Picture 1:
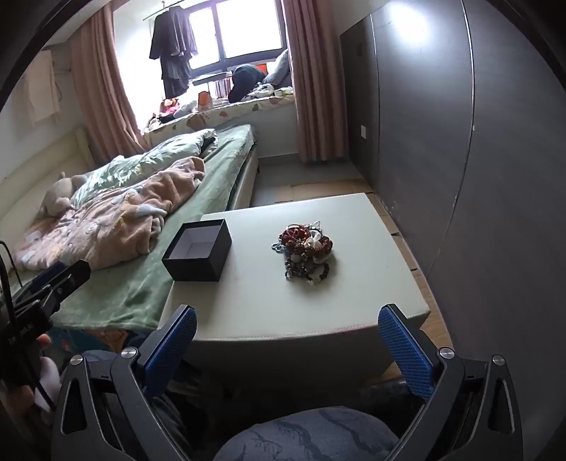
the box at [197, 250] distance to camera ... 45.6 cm
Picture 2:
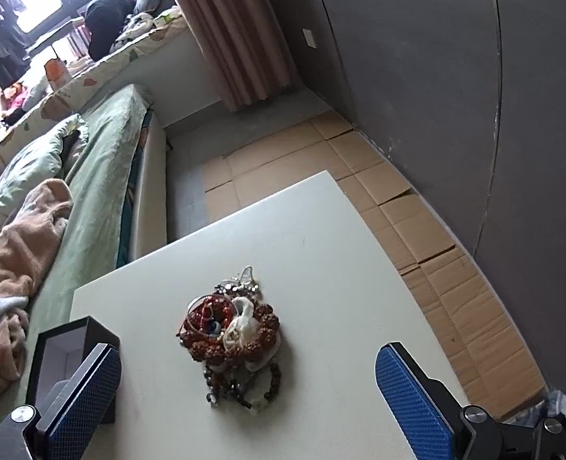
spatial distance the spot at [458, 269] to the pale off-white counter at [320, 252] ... 58.2 cm
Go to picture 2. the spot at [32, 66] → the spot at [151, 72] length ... 136.5 cm
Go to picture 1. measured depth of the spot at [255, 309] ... 32.9 cm
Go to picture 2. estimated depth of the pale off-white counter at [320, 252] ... 35.2 cm
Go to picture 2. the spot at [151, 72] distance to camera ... 151.1 cm
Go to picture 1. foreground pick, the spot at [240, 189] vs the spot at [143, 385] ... the spot at [143, 385]
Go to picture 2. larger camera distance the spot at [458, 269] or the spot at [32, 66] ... the spot at [32, 66]
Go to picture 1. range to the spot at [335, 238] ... 42.9 cm
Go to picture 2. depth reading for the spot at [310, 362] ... 27.2 cm
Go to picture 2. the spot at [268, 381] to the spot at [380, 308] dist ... 12.3 cm
